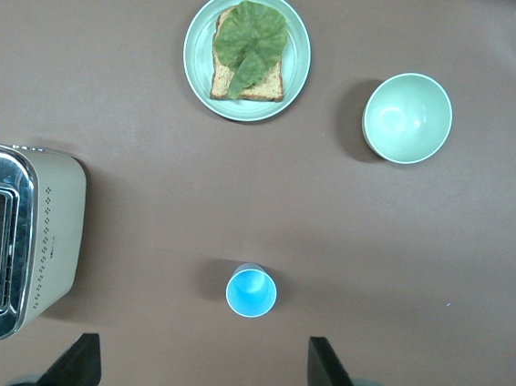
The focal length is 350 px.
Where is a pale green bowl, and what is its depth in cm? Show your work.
Pixel: (407, 116)
Opposite edges: (407, 73), (407, 163)
Size in the image = 163 - 73 = 90 px
Real size ~ 13.7 cm
Depth = focal length * real size / size in the image = 350 * 13.7 / 90 = 53.3 cm
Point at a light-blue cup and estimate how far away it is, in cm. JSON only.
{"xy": [252, 290], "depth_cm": 60.8}
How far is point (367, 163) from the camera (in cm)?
59.8
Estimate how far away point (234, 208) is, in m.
0.61
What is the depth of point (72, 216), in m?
0.54
